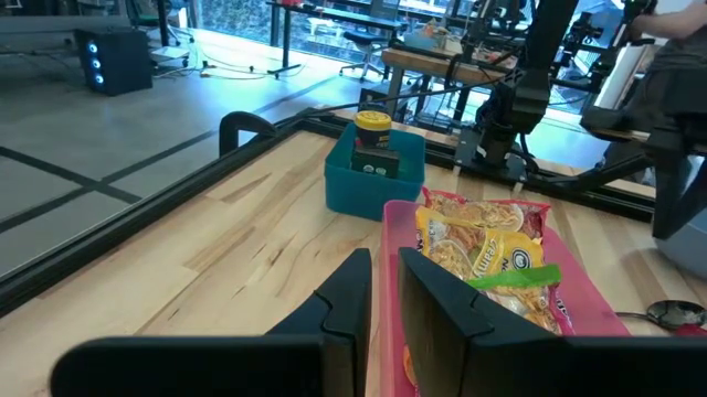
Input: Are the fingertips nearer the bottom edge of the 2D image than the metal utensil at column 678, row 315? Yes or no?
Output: No.
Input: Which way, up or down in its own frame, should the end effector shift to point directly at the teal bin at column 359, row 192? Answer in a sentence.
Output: In the gripper's frame, pointing straight at the teal bin at column 359, row 192 requires the gripper to move down.
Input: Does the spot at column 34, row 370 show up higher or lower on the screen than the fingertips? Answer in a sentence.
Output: In the camera image, the spot at column 34, row 370 appears lower than the fingertips.
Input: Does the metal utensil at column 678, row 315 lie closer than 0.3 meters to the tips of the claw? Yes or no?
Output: no
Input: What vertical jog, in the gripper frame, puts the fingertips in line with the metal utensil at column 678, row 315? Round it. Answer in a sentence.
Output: The gripper's vertical error to the metal utensil at column 678, row 315, expressed in its own frame, is 18 centimeters down.
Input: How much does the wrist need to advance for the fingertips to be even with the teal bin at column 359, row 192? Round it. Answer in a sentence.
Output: In the gripper's forward direction, the gap from the tips to the teal bin at column 359, row 192 measures 33 centimeters.
